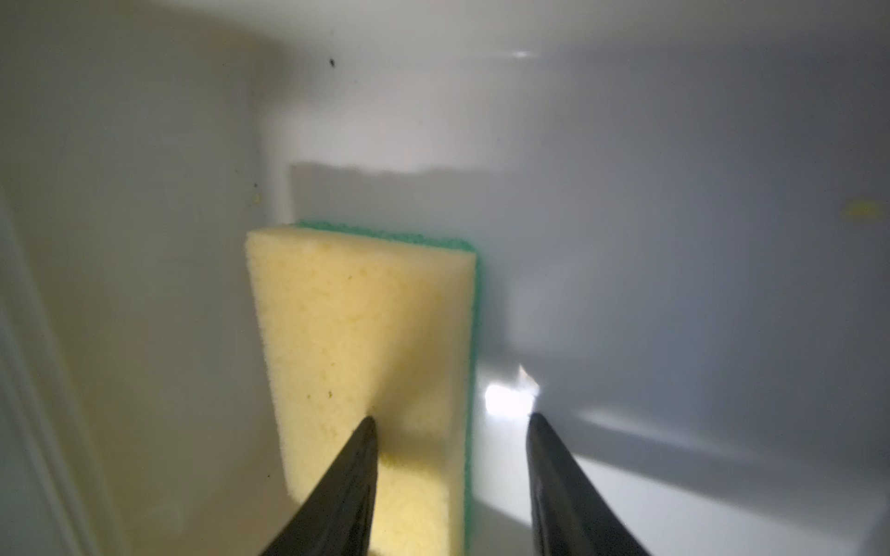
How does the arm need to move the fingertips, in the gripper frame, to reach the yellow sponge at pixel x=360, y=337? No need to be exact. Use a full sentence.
For the tool tip to get to the yellow sponge at pixel x=360, y=337, move it 2 cm to the left, 3 cm up and 0 cm forward.

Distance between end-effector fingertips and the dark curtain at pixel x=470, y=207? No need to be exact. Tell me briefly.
This photo doesn't show any dark curtain.

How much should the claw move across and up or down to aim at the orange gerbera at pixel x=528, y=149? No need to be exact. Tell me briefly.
This photo doesn't show any orange gerbera.

